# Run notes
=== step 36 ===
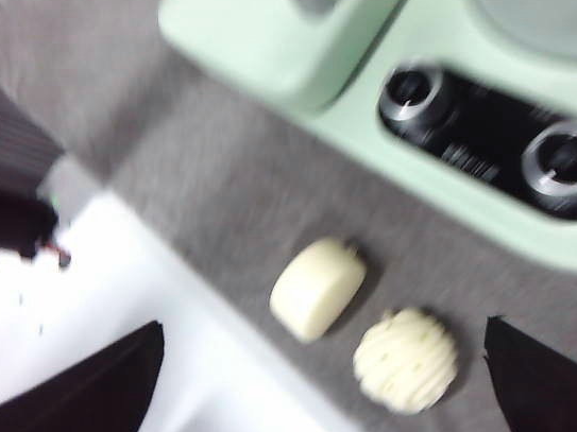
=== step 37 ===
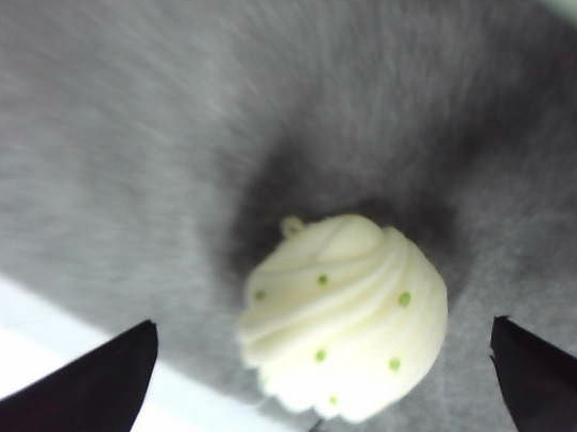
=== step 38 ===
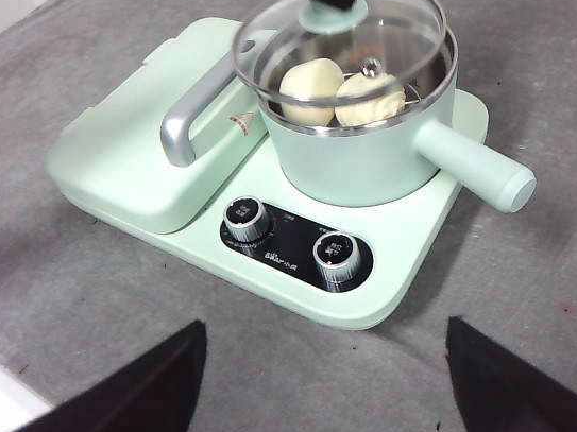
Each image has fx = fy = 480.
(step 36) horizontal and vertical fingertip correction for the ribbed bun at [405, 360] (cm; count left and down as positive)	-4.4, +9.5
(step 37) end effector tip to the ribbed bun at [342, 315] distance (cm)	0.8
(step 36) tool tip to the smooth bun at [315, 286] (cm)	16.7
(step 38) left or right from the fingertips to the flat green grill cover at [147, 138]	left
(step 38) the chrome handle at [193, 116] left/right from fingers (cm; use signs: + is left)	+10.5
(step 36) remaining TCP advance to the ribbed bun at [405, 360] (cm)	11.3
